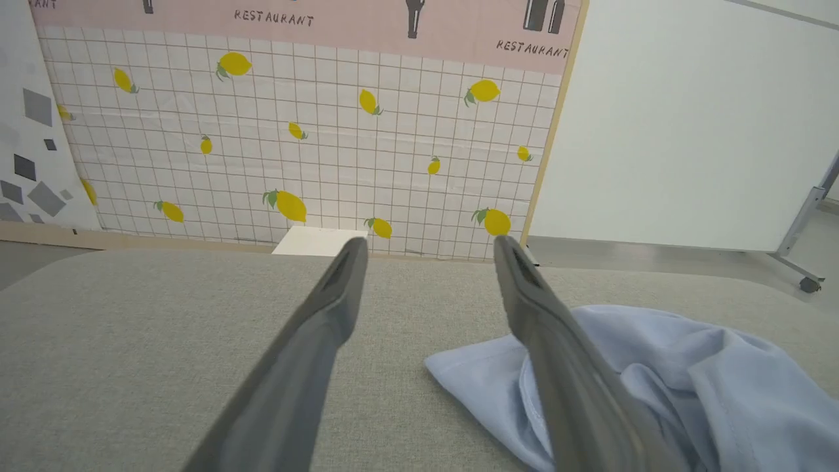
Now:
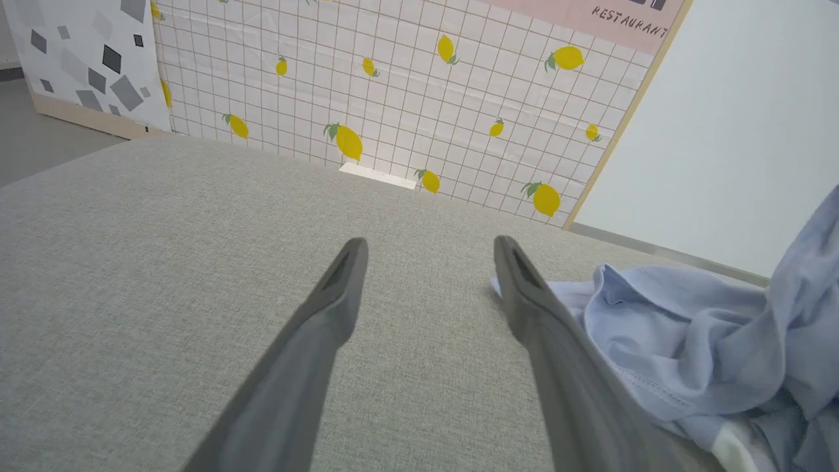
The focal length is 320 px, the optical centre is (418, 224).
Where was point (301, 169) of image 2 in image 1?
[225, 267]
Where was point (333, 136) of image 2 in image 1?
[273, 203]
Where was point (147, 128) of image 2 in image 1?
[74, 231]
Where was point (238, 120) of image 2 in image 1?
[171, 206]
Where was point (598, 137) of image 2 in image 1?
[530, 157]
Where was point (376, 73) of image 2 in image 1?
[305, 135]
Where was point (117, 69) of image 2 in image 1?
[31, 177]
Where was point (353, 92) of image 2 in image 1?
[285, 157]
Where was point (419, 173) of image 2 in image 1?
[369, 222]
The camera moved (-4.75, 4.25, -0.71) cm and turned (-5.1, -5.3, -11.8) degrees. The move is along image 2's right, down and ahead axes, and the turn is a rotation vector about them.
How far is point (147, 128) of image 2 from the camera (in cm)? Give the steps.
In image 1: (74, 231)
Lens distortion: too large to triangulate
Depth by eye ≈ 100.2 cm
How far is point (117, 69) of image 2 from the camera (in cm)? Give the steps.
In image 1: (31, 177)
Lens distortion: too large to triangulate
Depth by eye ≈ 90.4 cm
